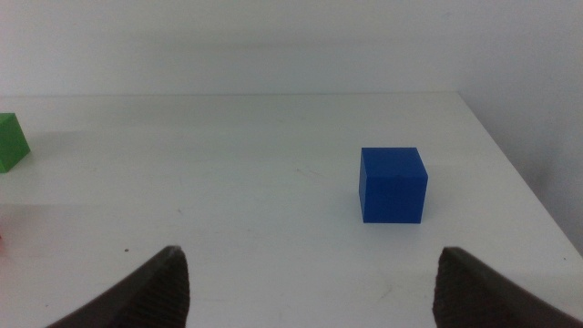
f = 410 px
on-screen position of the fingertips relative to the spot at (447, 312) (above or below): Above.
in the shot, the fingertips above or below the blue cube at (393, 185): Below.
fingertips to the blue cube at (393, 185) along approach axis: 0.223 metres.
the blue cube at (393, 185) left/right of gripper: Right.
